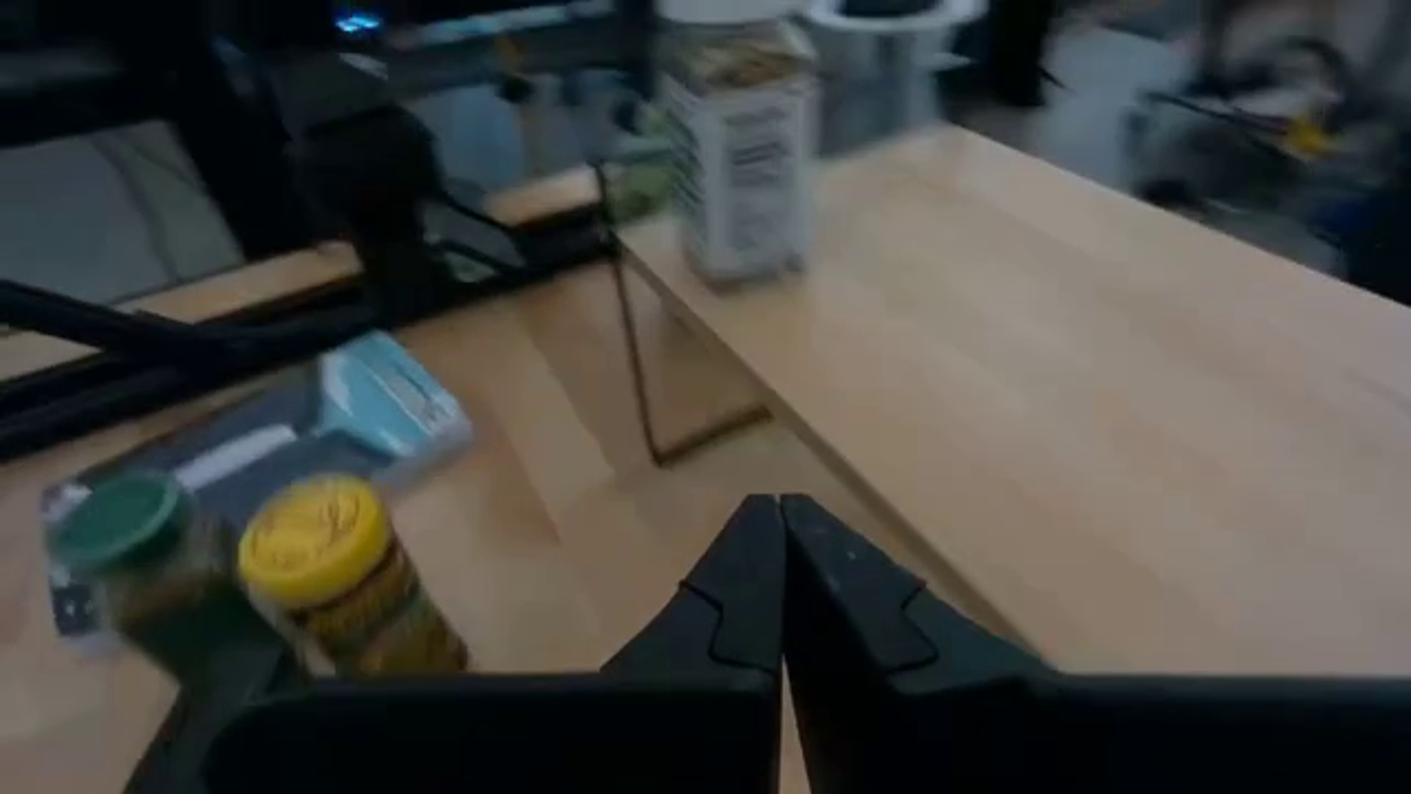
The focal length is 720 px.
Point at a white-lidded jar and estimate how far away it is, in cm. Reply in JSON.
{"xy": [737, 58], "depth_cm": 24.6}
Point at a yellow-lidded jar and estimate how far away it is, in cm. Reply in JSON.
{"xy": [325, 563], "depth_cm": 24.2}
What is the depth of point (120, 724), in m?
0.317
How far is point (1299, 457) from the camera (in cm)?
19.6
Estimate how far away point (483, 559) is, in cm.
37.1
